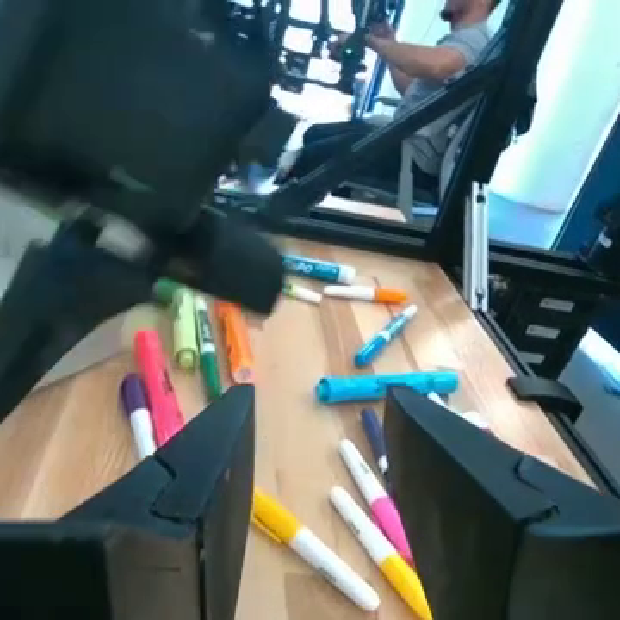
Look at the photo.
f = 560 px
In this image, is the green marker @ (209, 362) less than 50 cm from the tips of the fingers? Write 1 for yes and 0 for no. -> 1
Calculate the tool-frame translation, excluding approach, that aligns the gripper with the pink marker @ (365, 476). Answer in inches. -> Move 1.8 in right and 5.8 in down.
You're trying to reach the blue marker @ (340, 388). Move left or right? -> Right, judging by the image.
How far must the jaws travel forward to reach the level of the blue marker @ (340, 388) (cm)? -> Roughly 25.6 cm.
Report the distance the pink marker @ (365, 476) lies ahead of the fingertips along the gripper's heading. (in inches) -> 7.2 in forward.
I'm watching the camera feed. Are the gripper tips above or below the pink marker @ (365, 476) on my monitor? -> The gripper tips appear above the pink marker @ (365, 476) in the frame.
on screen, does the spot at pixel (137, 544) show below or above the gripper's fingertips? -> The spot at pixel (137, 544) appears below the gripper's fingertips in the image.
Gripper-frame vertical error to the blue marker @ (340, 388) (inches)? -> Move 5.0 in down.
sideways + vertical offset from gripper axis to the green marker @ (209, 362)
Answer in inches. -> Go 2.2 in left and 4.3 in down.
